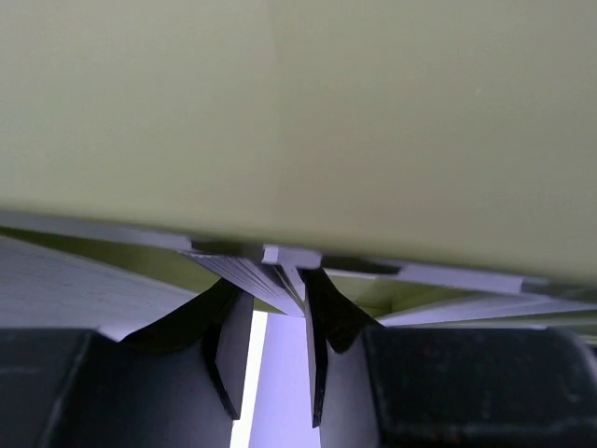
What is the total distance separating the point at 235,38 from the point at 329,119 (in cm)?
1.7

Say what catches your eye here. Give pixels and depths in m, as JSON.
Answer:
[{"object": "chest", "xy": [373, 112], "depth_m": 0.045}]

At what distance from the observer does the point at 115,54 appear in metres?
0.049

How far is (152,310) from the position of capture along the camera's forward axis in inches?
7.77

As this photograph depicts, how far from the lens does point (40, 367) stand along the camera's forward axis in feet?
0.104

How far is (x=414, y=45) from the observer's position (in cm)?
4.6

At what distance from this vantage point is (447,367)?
3.2 centimetres

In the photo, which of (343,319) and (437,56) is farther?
(343,319)

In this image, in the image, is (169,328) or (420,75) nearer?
(420,75)

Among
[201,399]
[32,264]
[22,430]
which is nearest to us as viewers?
[22,430]

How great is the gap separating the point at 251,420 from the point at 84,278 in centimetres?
53.2

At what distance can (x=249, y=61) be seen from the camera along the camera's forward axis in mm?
47

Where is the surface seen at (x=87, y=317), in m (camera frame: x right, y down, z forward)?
(-0.081, 0.036, 0.145)

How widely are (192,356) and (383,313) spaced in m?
0.235

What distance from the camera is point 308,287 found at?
11.1cm

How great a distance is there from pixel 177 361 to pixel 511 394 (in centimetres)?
4.2

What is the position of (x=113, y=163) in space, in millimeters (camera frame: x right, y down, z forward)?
(-23, -8, 47)

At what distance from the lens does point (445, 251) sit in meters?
0.042
